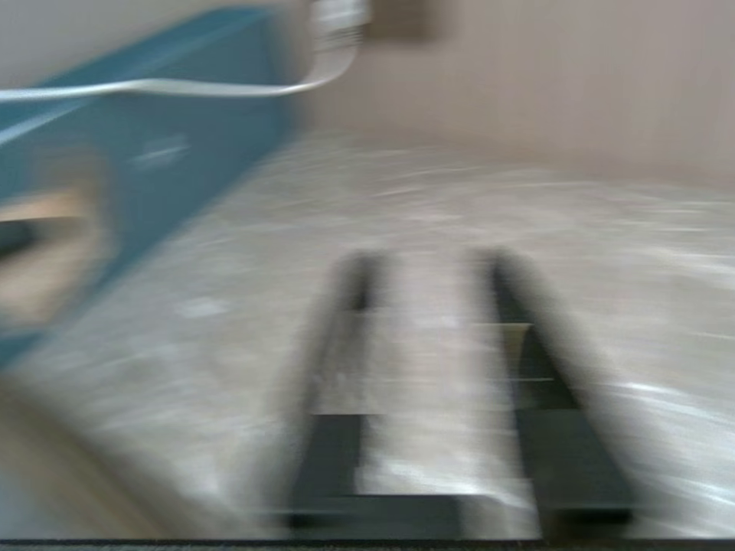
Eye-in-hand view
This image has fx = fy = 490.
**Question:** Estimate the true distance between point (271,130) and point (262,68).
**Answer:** 0.087 metres.

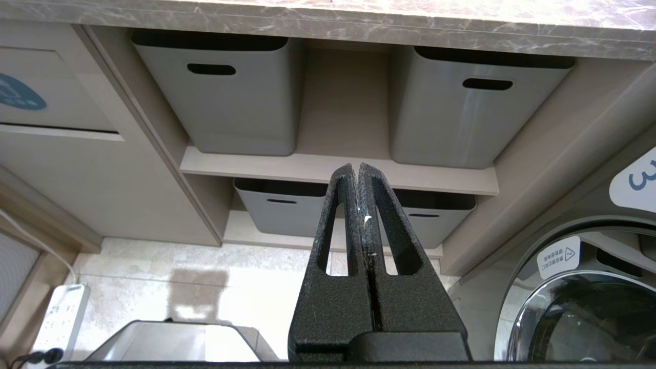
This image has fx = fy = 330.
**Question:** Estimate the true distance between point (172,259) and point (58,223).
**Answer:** 0.327 metres.

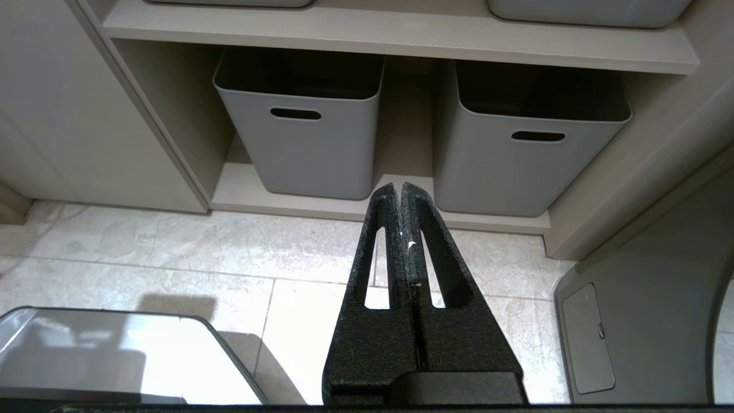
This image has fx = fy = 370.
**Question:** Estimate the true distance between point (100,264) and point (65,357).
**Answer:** 0.385 metres.

